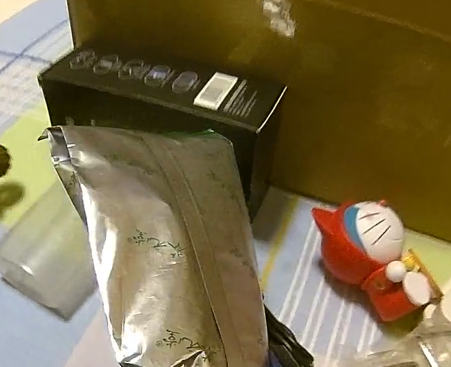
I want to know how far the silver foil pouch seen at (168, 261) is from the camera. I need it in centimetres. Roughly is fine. It's 12 centimetres away.
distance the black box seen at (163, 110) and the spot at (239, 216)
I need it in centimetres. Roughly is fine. About 11 centimetres apart.
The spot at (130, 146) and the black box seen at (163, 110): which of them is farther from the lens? The black box seen at (163, 110) is further.
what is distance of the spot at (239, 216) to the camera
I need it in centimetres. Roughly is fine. The camera is 14 centimetres from the spot at (239, 216).
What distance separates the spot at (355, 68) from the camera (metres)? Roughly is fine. 0.22 metres or so.
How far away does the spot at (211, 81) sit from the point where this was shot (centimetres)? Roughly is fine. Around 24 centimetres.
